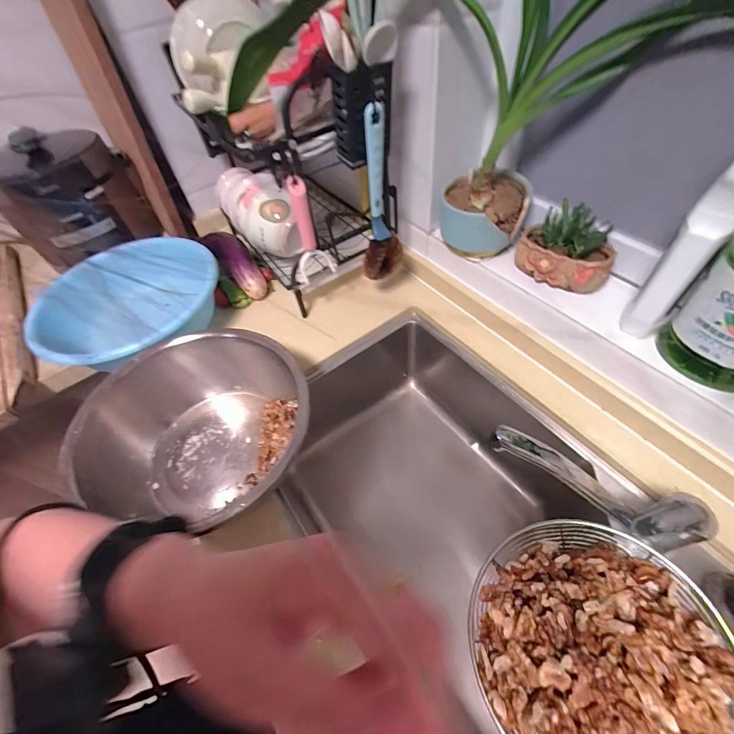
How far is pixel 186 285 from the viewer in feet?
2.650

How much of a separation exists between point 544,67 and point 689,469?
22.56 inches

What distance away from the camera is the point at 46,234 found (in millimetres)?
795

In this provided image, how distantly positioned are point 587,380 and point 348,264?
502 mm

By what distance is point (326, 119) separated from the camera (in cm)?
61.0

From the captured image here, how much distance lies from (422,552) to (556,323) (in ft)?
1.670

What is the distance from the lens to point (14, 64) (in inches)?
30.64

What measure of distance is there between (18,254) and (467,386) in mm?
1263

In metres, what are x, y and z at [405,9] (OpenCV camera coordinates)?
(0.055, -0.512, 0.514)

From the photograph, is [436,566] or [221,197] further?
[221,197]

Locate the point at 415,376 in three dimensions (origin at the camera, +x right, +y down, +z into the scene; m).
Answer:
(0.119, 0.024, 0.880)

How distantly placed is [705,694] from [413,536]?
581 millimetres

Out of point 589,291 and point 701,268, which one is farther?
point 589,291

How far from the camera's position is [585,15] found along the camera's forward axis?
410 mm

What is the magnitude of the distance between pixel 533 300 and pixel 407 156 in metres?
0.354

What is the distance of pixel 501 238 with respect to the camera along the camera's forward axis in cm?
61.6

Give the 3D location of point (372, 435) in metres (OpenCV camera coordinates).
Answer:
(0.014, 0.163, 0.855)

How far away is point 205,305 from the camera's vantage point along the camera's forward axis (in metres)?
0.810

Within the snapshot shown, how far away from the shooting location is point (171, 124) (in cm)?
78.9

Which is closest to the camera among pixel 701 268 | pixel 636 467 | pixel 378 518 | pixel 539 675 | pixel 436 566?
pixel 539 675

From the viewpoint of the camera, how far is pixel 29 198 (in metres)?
0.749

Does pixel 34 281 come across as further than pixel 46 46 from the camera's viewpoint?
Yes

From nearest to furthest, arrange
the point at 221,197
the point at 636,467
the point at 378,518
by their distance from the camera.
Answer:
the point at 636,467
the point at 378,518
the point at 221,197
